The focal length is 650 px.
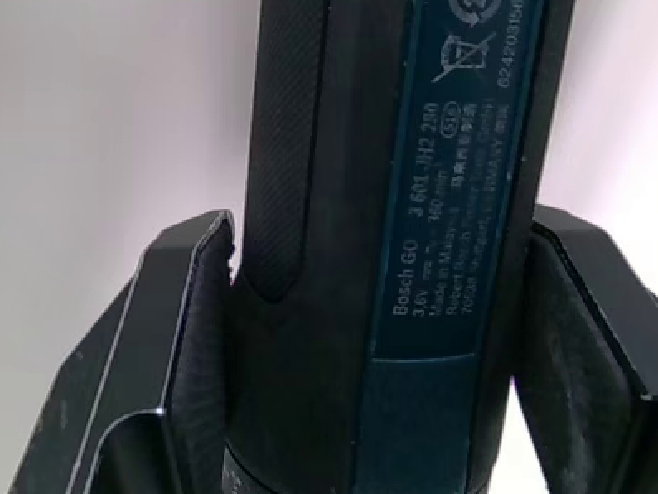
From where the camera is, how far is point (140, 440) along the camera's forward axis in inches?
2.43

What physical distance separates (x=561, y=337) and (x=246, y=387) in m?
0.037

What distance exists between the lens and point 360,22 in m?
0.062

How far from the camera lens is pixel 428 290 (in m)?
0.070

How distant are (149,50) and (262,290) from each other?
0.156 ft

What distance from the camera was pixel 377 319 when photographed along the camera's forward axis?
0.232 feet

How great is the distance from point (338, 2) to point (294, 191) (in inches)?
0.80

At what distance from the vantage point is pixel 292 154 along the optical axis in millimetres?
70

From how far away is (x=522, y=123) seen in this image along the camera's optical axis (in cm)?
6.7

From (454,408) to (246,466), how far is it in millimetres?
27

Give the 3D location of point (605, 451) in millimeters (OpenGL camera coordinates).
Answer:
(27, -20, -67)

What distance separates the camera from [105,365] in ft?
0.212

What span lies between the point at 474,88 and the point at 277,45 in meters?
0.022

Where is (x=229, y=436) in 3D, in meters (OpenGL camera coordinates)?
(-0.013, -0.024, -0.084)

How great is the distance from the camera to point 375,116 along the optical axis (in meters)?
0.064

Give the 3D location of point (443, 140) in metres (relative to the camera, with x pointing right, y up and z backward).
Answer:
(0.011, 0.011, -0.065)

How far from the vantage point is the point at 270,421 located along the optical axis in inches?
3.13

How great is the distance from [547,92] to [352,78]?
0.021 metres
